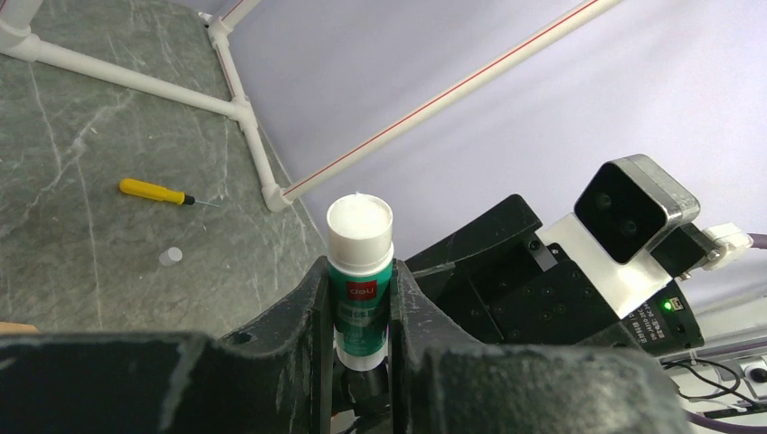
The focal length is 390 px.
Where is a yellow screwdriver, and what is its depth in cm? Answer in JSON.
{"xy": [154, 191], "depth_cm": 52.3}
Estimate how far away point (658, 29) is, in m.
0.627
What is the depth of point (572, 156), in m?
0.716
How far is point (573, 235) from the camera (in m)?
0.221
